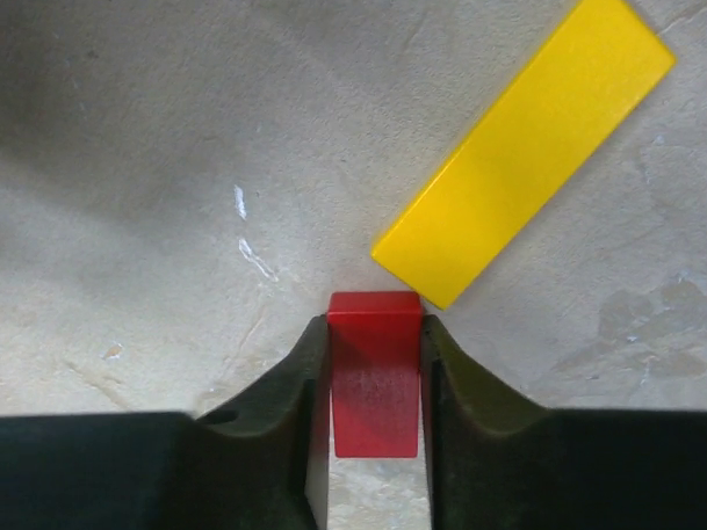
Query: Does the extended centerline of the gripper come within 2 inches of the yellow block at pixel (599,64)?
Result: no
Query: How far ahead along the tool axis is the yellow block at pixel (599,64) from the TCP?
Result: 3.2 centimeters
